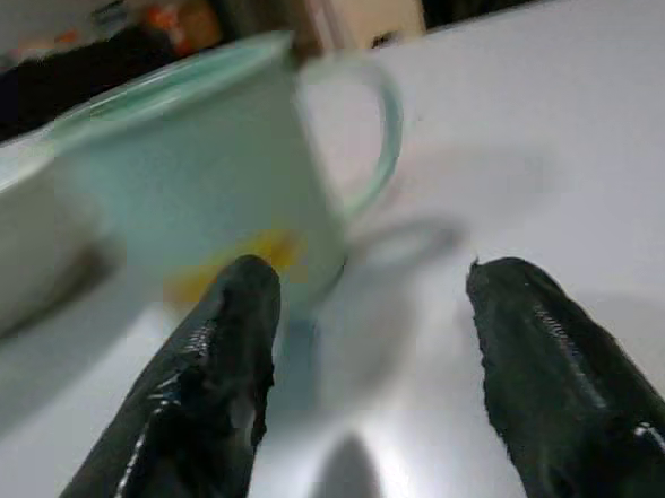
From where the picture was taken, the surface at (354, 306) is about 157 mm away.
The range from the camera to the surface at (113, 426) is 62 mm.
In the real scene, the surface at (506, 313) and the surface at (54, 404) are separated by 159 mm, point to point.
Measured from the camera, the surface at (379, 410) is 121 mm away.
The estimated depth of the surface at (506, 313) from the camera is 80 mm.
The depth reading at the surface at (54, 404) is 164 mm.
